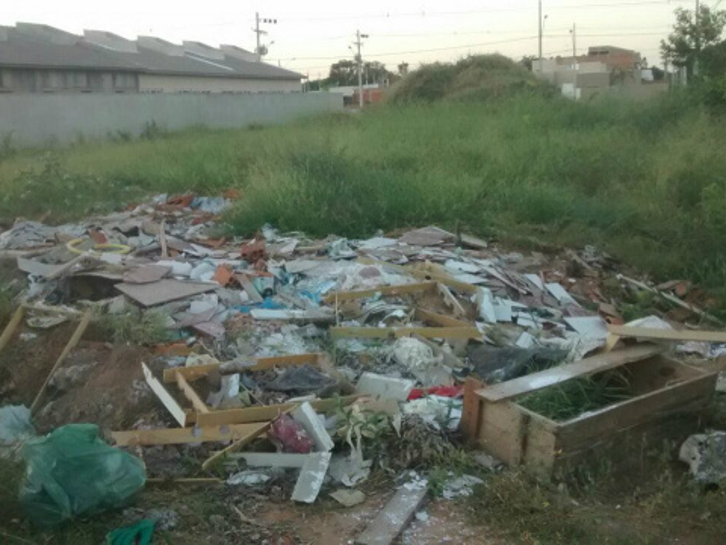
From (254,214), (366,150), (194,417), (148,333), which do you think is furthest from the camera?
(366,150)

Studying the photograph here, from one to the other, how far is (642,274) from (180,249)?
454 centimetres

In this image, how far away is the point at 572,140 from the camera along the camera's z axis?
1228 centimetres

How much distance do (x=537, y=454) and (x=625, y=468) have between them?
0.50 metres

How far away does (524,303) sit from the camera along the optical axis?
634 centimetres

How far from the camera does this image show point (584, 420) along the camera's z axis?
11.8ft

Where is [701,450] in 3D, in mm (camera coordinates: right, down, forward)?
(1644, 865, 3748)

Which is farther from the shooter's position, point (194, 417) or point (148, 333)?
point (148, 333)

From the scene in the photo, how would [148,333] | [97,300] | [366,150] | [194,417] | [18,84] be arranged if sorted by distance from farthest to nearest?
[18,84]
[366,150]
[97,300]
[148,333]
[194,417]

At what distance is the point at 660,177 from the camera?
30.1 feet

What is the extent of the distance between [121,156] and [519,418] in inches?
489

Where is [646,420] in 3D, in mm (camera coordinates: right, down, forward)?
(1429, 743, 3876)

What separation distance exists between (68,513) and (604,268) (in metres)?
5.83

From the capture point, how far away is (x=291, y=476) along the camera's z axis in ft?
12.2

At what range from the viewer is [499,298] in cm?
623

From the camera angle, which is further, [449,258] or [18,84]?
[18,84]

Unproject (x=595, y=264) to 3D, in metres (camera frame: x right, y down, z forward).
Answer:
(2.29, -0.08, 7.59)

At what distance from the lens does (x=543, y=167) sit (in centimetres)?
1049

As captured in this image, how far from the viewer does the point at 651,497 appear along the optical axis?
137 inches

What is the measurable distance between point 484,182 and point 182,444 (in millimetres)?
6530

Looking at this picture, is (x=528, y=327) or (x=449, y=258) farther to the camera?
(x=449, y=258)

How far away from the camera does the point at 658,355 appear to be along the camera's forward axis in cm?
444

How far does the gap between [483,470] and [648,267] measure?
14.9ft
